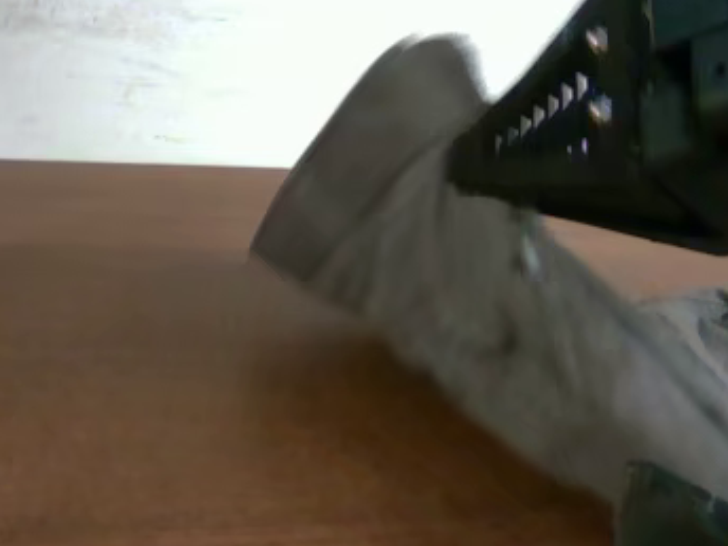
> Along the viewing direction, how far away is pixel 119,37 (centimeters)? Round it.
Approximately 54 cm
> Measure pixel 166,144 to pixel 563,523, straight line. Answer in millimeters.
Approximately 441 mm
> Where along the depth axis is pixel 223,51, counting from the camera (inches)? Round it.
Approximately 22 in
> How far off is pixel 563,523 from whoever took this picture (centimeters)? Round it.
Approximately 32 cm
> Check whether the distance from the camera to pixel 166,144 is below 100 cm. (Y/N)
Y
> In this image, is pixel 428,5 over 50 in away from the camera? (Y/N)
N
